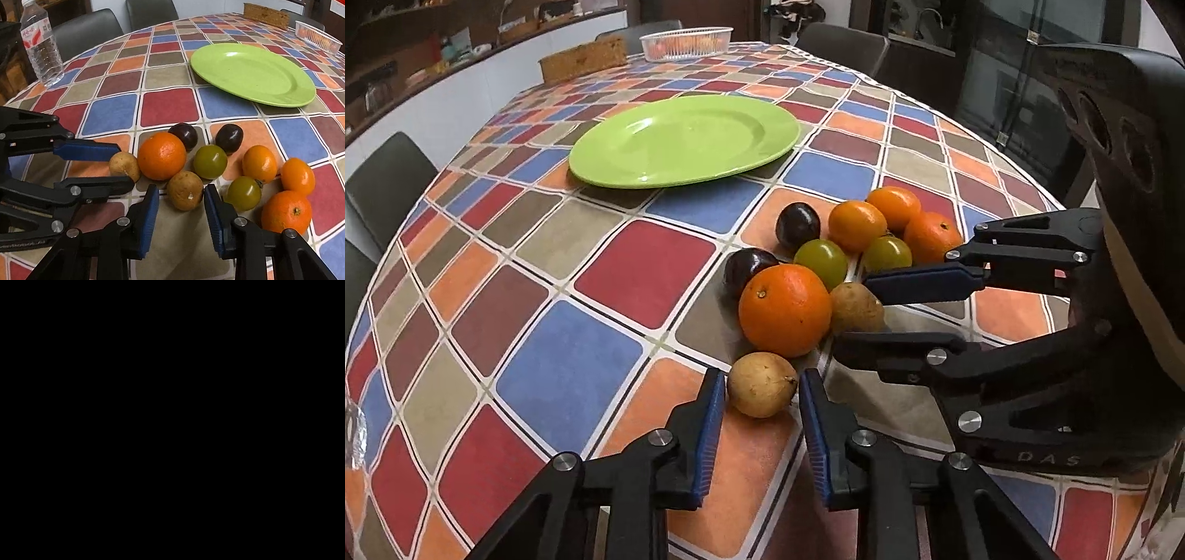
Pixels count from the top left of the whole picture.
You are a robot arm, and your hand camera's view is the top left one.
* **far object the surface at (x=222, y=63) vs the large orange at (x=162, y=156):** the surface at (x=222, y=63)
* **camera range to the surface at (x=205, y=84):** 24.4 centimetres
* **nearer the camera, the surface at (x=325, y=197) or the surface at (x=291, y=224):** the surface at (x=291, y=224)
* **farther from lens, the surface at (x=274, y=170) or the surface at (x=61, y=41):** the surface at (x=61, y=41)
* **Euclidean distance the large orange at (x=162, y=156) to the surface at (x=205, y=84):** 16.1 centimetres
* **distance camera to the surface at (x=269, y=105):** 21.0 centimetres
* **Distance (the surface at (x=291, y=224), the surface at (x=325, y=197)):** 8.1 centimetres
